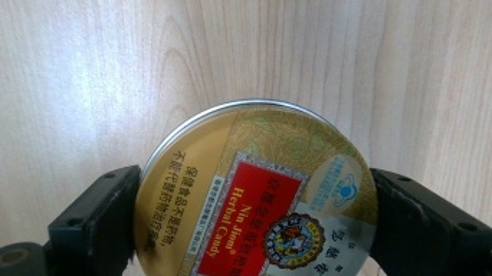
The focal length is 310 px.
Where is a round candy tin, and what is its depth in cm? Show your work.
Position in the image: (256, 201)
Edge pixels: (135, 207), (374, 221)
Apparent size = √((374 − 135)² + (221 − 207)²) = 239 px
Physical size ≈ 6.7 cm
Distance from the camera = focal length × physical size ÷ apparent size = 310 × 6.7 ÷ 239 = 8.7 cm
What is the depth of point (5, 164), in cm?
17.5
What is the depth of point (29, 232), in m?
0.188
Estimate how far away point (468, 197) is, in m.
0.202
